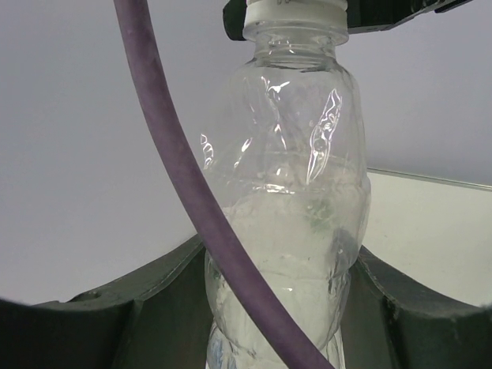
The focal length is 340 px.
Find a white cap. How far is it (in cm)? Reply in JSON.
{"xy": [332, 17], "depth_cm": 9.2}
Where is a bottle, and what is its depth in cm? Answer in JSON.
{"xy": [283, 140], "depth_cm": 9.1}
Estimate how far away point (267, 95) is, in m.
0.09
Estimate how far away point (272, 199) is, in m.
0.09
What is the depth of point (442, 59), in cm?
73.4
